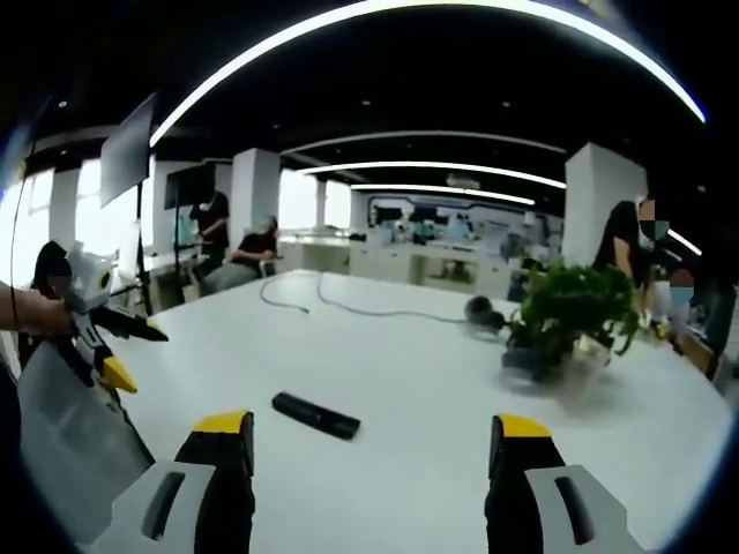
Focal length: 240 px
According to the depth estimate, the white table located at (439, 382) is 45.0 cm from the camera.
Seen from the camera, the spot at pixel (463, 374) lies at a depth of 47.6 cm.
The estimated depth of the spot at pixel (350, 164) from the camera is 452.0 cm.
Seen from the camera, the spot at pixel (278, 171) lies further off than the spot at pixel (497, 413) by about 328.6 cm.
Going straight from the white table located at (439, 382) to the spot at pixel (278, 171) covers 433.2 cm.
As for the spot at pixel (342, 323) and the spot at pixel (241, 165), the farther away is the spot at pixel (241, 165).
